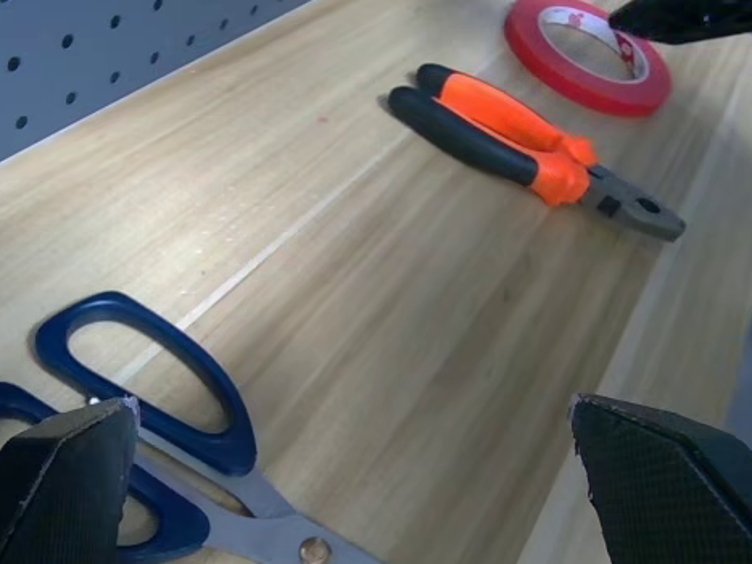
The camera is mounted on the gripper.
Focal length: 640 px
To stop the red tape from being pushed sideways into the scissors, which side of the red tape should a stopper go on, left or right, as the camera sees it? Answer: Left.
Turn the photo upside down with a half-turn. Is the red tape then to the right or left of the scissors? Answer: Left.
